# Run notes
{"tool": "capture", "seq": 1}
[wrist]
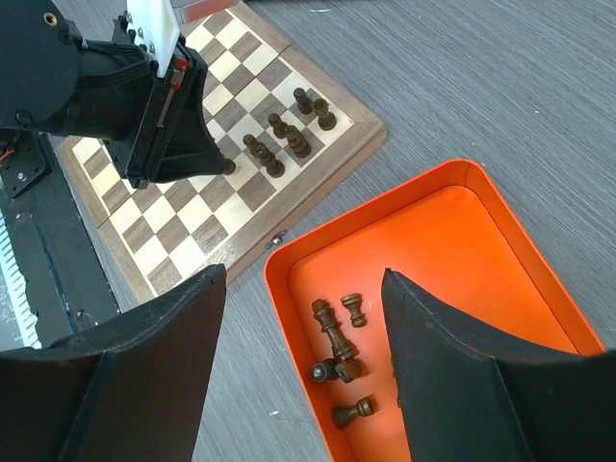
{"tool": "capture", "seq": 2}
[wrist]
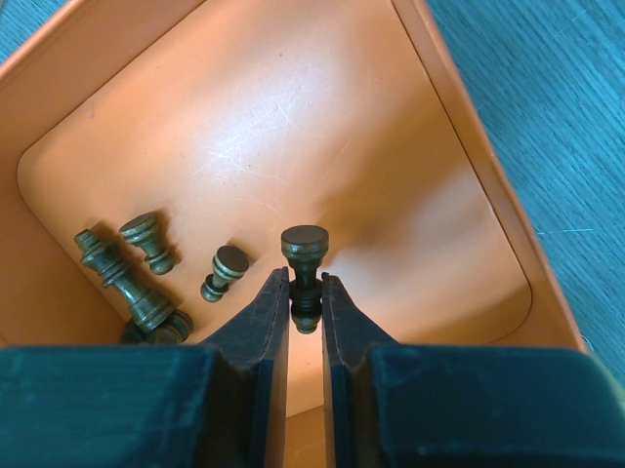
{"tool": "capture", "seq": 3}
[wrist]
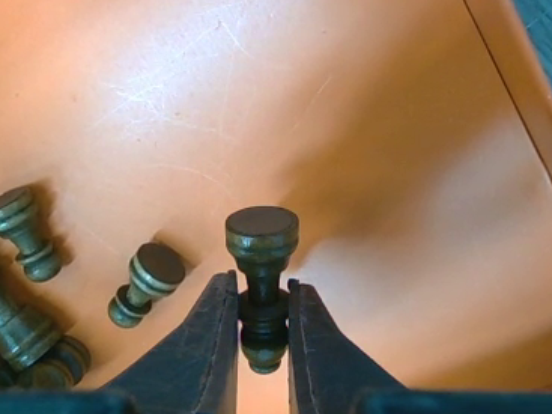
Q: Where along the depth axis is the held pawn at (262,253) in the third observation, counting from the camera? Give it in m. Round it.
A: 0.13
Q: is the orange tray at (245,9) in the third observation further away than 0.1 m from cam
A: Yes
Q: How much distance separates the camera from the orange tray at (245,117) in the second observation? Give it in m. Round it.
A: 0.15
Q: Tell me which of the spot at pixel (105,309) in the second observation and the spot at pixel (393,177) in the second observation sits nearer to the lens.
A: spot at pixel (393,177) in the second observation
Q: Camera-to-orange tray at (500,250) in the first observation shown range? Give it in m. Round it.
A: 0.30
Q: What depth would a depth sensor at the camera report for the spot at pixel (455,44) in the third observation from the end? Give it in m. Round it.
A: 0.36
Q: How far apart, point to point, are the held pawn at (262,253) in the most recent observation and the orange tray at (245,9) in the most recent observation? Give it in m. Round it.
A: 0.06
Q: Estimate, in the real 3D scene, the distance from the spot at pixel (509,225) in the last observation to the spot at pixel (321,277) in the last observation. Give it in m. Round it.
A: 0.05
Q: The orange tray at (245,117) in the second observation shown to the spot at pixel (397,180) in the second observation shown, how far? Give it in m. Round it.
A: 0.07
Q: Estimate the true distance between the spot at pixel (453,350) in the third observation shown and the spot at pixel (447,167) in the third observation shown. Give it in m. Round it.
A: 0.06
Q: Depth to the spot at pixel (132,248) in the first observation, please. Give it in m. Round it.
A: 0.38
